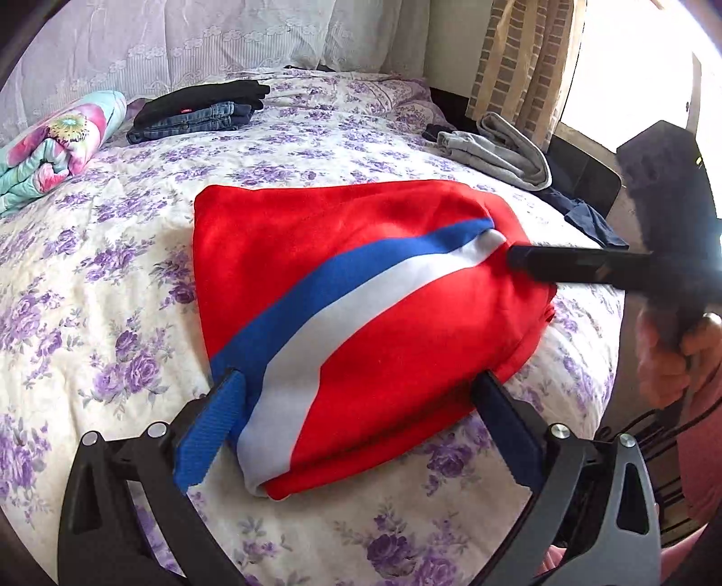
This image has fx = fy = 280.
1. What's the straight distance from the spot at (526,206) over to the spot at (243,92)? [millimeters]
Measured point to point, the spot at (526,206) and the spot at (243,92) are 584 mm apart.
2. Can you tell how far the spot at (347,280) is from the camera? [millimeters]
The spot at (347,280) has a depth from the camera of 127 mm.
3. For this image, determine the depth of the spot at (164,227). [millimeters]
The distance from the camera to the spot at (164,227) comes out to 182 mm.
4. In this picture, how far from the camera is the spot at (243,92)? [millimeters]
Measured from the camera, the spot at (243,92) is 424 mm away.
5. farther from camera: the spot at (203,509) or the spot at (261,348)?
Comparing the spot at (261,348) and the spot at (203,509), the more distant object is the spot at (261,348).
